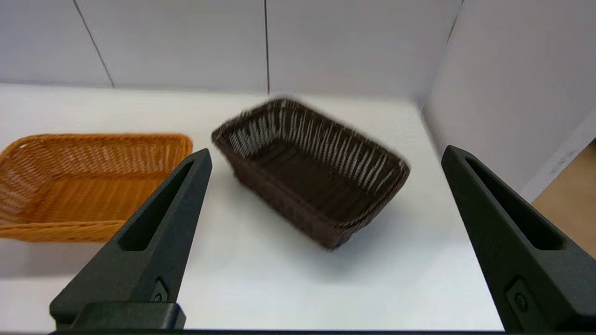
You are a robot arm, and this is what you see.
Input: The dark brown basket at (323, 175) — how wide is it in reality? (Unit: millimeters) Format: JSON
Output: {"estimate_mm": 185}
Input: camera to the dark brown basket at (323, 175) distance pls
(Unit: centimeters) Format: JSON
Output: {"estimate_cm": 56.0}
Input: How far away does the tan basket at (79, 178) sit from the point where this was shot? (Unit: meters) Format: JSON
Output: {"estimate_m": 0.537}
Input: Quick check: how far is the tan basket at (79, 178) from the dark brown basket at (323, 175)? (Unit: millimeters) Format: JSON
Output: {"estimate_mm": 441}
